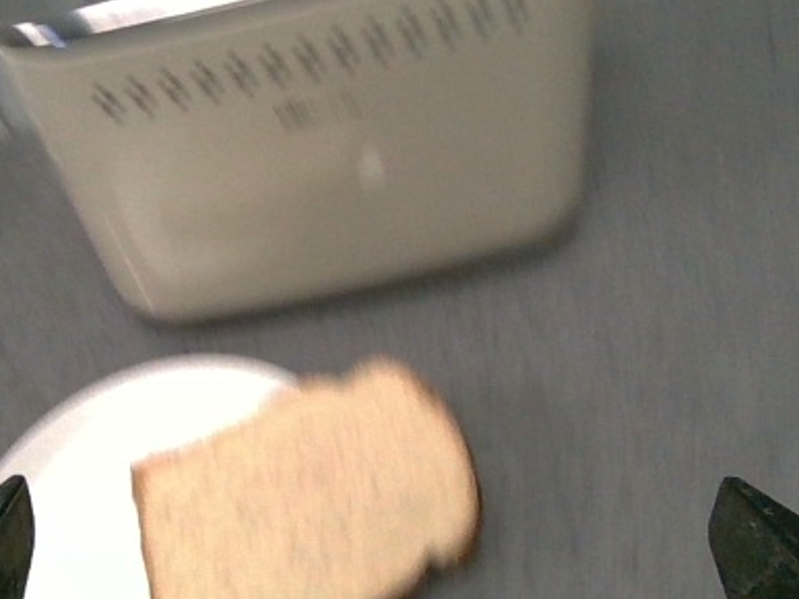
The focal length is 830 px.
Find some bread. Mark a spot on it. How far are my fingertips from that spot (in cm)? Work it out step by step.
Where the fingertips would meet: pixel (352, 498), depth ≈ 10.0 cm
Bread: pixel (308, 515), depth ≈ 31.9 cm
Forward = object depth − fingertip depth = 31.9 − 10.0 = 21.9 cm
Right of the fingertips ≈ 0.0 cm
Down from the fingertips ≈ 5.6 cm
Distance = √(forward² + right² + down²) = √(21.9² + 0.0² + 5.6²) = 22.6 cm
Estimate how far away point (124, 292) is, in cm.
41.5
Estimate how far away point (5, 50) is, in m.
0.32
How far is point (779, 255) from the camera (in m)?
0.40
